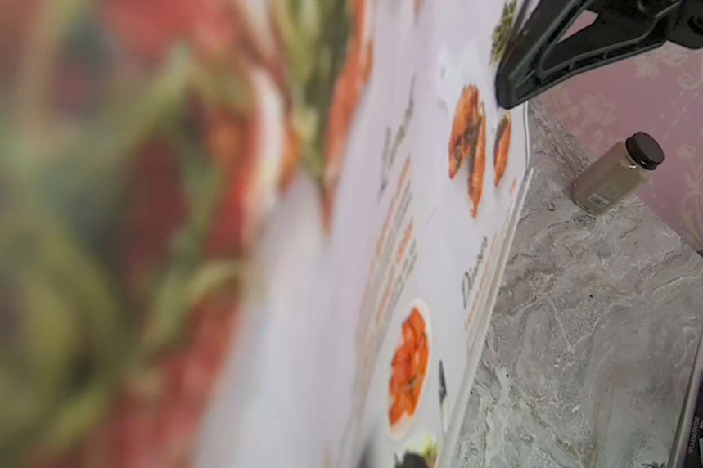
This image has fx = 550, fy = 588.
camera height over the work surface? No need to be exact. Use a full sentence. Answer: The camera is 427 mm above the work surface.
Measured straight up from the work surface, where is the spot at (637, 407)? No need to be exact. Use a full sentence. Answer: Relative to the work surface, the height of the spot at (637, 407) is 0 mm.
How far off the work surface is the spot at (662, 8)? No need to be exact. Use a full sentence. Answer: Measured up from the work surface, the spot at (662, 8) is at 361 mm.
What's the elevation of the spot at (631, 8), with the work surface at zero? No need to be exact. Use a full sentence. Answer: The spot at (631, 8) is 356 mm above the work surface.
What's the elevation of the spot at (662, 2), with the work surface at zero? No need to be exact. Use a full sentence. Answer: Relative to the work surface, the height of the spot at (662, 2) is 362 mm.
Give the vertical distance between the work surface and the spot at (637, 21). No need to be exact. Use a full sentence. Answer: Measured up from the work surface, the spot at (637, 21) is at 354 mm.
